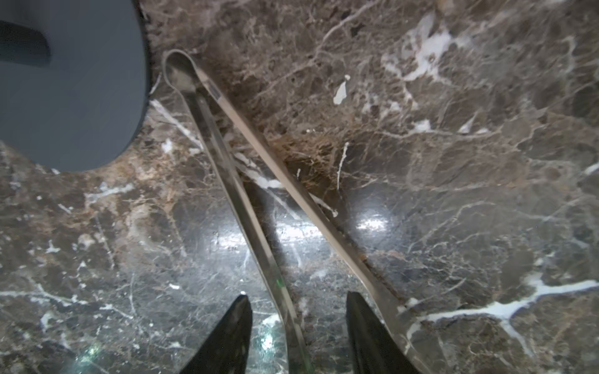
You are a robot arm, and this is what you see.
What distance lies between the marble located at <446, 164> and the tips of the gripper (centimetres)? Format: JSON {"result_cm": 10.7}
